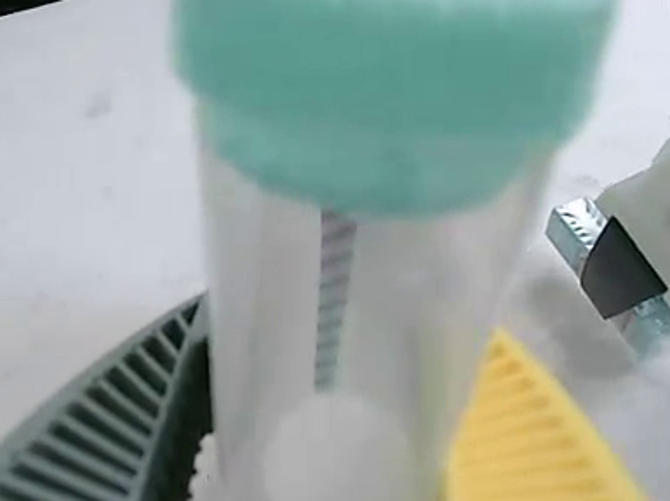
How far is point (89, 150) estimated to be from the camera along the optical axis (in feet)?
1.121

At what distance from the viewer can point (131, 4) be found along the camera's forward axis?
0.415 metres

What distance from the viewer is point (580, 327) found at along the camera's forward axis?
280 millimetres

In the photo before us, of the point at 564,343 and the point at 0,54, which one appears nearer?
the point at 564,343

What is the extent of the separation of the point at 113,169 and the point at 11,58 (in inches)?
4.24

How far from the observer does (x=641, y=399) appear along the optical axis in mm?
262

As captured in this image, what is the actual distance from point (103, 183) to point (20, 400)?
0.343 feet

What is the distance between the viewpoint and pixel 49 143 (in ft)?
1.131

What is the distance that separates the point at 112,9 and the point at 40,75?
2.45 inches

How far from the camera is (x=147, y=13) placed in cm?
41.1

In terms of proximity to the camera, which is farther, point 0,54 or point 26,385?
point 0,54

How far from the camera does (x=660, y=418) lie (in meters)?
0.258

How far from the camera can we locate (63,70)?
0.380 m

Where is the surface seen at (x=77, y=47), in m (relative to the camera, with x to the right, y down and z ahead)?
(-0.133, -0.104, 0.391)

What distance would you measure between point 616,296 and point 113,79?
0.256 m

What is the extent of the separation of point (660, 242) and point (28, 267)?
0.718 ft

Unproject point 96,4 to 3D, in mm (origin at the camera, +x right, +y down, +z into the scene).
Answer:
(-130, -134, 414)

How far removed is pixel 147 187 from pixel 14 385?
0.100m

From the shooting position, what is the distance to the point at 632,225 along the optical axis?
0.216m

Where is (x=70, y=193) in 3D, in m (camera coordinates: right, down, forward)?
(-0.111, -0.024, 0.323)

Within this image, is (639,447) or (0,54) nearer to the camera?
(639,447)
